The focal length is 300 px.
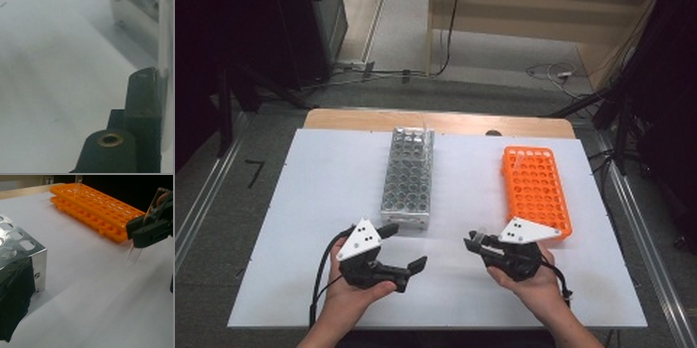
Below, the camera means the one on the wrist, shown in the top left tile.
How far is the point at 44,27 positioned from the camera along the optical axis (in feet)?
1.039

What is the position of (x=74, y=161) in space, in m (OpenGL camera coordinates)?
(-0.007, -0.050, -0.207)

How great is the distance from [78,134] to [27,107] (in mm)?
53

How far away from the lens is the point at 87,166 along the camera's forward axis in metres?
0.067

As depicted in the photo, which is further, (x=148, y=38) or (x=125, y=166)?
(x=148, y=38)

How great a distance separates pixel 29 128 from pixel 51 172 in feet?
0.143

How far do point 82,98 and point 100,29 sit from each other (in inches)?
3.35

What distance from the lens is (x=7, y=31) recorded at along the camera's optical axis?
0.324 m

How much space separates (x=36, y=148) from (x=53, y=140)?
0.012 meters

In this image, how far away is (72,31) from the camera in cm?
30.3

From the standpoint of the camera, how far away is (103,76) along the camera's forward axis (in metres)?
0.253

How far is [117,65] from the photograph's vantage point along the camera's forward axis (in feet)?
0.847

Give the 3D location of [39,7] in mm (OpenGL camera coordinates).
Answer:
(-47, 83, -341)

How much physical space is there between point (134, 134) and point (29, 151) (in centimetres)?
15.5

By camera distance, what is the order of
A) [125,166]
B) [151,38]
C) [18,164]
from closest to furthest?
[125,166] < [18,164] < [151,38]

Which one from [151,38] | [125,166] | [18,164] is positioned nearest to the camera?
[125,166]

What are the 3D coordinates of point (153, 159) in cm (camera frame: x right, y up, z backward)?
(1.7, -1.9, -7.7)

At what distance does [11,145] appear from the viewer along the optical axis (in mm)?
229

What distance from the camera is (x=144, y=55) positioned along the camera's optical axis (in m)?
0.258

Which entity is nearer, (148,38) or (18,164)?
(18,164)

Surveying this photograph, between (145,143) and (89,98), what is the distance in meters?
0.163

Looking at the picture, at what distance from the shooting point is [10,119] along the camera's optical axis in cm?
24.6
